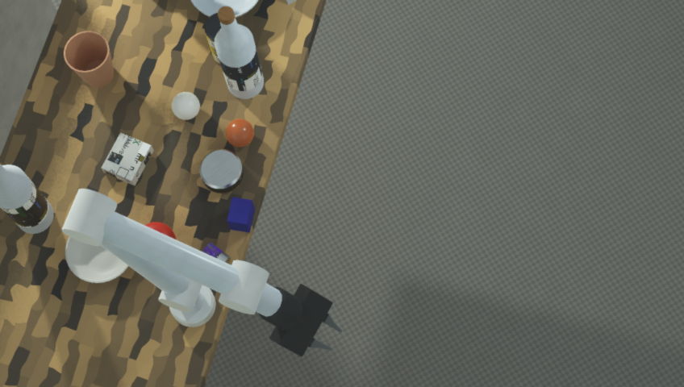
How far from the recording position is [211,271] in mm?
2010

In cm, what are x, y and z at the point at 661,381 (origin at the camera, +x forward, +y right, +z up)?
(319.3, 83.4, -49.3)

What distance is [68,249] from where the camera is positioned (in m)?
2.39

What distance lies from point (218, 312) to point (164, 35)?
0.61 metres

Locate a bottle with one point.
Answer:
[238,56]

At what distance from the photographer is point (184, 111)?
245.4 centimetres

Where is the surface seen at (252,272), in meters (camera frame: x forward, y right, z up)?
(2.033, -0.150, -0.131)

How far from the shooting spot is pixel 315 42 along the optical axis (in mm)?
3571

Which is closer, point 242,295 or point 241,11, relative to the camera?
point 242,295

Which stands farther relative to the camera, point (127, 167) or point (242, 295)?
point (127, 167)

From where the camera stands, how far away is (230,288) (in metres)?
2.02

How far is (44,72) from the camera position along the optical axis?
2551 millimetres

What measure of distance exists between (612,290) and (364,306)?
66.9cm

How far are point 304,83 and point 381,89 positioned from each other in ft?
0.74

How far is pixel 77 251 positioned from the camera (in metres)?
2.40

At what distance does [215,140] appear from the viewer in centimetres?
248.1

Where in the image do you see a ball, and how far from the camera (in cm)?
(239,132), 242.5 cm

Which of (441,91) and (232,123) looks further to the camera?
(441,91)

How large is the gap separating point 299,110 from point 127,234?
5.212 feet
